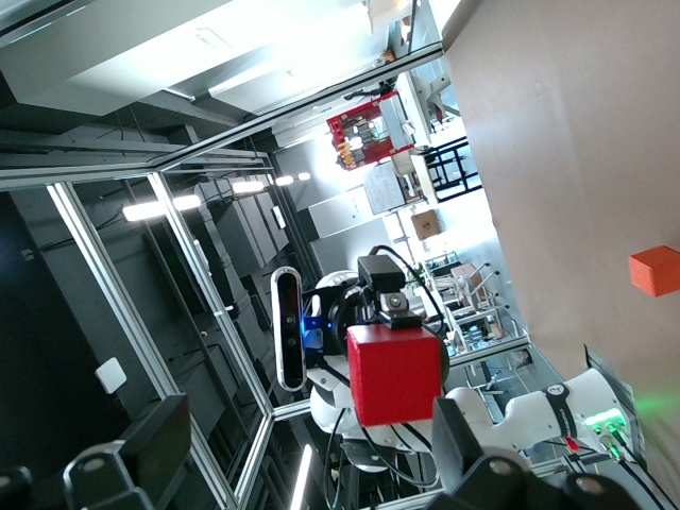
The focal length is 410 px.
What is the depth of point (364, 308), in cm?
37.0
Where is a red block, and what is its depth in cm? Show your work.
Location: (395, 372)
Endpoints: (392, 330), (399, 423)
Size in the image = √((399 - 392)² + (423 - 330)²) = 93 px
Physical size ≈ 6.5 cm
Distance = focal length · physical size / size in the image = 410 · 6.5 / 93 = 28.7 cm
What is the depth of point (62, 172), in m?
1.067
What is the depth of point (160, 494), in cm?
12.7
